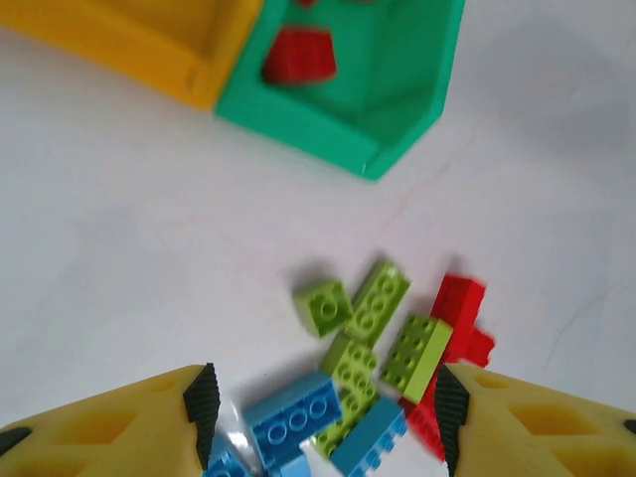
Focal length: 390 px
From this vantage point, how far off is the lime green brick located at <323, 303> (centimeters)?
About 26.8 centimeters.

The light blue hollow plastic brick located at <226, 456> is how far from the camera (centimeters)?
About 23.9 centimeters.

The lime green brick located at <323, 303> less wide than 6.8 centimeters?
Yes.

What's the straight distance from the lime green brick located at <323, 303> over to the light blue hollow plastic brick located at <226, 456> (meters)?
About 0.112 meters.

